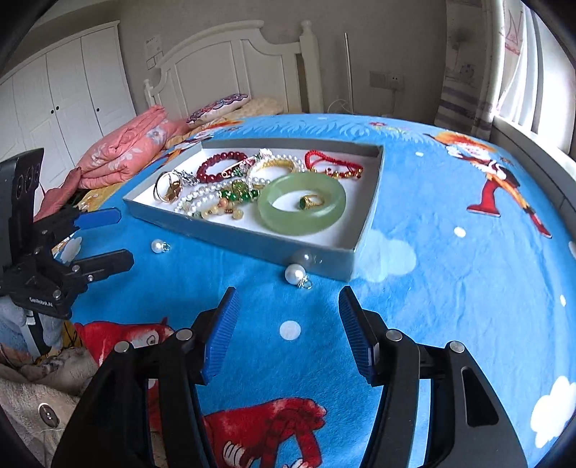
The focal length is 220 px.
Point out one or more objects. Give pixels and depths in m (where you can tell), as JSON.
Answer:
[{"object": "white headboard", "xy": [230, 68], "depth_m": 1.053}, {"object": "folded pink blanket", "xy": [125, 147], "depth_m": 0.842}, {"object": "grey tray", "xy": [230, 233], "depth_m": 0.161}, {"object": "red cord bracelet", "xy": [332, 161]}, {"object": "green jade bangle", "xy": [302, 206]}]

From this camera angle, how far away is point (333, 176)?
23.3 centimetres

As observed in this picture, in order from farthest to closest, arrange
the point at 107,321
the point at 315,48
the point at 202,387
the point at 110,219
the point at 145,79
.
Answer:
the point at 145,79
the point at 315,48
the point at 110,219
the point at 107,321
the point at 202,387

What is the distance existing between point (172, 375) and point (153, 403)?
0.293 feet

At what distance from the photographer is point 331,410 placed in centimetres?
8.8

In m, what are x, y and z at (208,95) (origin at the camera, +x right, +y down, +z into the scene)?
(-0.561, -0.996, 1.242)

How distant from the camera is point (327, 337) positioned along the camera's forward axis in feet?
0.392

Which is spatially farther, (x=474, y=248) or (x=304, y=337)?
(x=474, y=248)

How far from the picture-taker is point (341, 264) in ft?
0.433

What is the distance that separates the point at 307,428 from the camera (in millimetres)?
83

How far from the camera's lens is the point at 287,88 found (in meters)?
1.047

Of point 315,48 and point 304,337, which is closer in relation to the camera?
point 304,337

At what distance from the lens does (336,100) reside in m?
1.016

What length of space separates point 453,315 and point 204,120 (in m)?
1.188

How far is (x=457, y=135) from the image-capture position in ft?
1.136

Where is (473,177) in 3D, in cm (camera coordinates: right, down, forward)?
(25.6, -8.5, 22.2)

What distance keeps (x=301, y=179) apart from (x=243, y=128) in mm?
338

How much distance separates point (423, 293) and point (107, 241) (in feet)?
1.162
